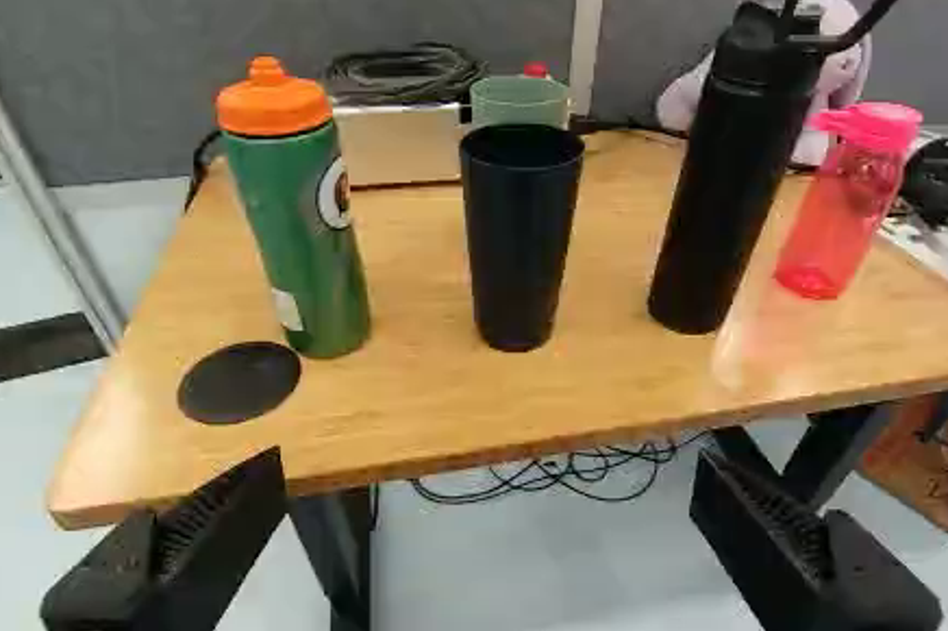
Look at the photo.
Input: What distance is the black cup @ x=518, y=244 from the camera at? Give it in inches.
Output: 15 in
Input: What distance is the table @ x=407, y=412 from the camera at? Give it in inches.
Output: 16 in
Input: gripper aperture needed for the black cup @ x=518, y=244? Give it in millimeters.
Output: 76 mm
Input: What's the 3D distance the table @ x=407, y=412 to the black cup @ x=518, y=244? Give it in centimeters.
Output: 15 cm
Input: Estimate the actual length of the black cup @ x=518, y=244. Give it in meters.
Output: 0.18 m
